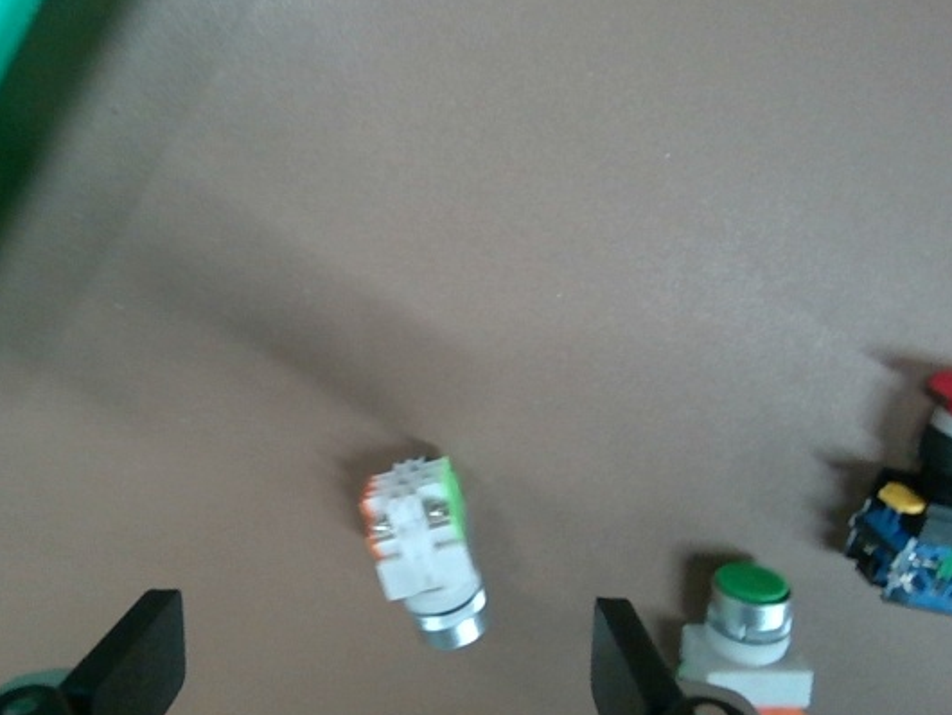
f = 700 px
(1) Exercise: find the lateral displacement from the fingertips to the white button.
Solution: 0.008 m right
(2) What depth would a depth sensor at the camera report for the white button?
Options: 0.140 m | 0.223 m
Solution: 0.223 m
